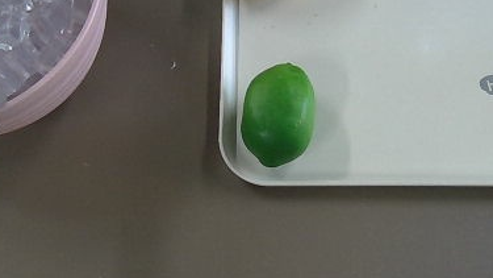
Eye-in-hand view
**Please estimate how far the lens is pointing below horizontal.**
71°

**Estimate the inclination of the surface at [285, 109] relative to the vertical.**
81°

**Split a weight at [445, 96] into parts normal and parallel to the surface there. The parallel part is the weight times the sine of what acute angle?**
0°

